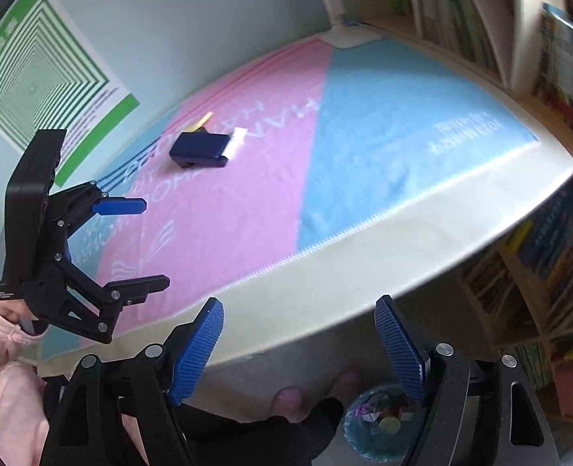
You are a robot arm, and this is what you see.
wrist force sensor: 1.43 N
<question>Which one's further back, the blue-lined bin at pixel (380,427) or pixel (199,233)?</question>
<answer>blue-lined bin at pixel (380,427)</answer>
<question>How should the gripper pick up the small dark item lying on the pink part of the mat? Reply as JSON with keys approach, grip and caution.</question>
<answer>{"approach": "from above, fingers either side of the dark item", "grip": "gentle, close slowly", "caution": "avoid catching the white and yellow items next to it"}</answer>
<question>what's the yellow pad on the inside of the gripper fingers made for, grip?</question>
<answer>The pads are blue, not yellow.</answer>
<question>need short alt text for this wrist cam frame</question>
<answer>Gripper over a desk with a pink and blue mat</answer>
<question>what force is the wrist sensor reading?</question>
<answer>1.43 N</answer>
